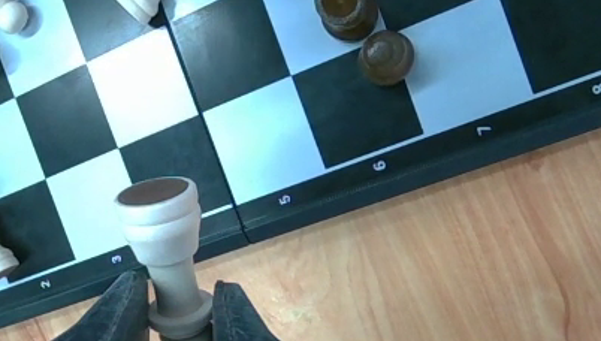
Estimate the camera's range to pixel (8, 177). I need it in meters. 0.226 meters
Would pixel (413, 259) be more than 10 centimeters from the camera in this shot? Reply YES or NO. YES
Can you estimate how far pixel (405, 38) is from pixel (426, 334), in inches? 4.0 inches
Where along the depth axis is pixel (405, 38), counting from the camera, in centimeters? 18.4 centimeters
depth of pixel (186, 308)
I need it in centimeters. 13.4 centimeters
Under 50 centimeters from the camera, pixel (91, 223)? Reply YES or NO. YES
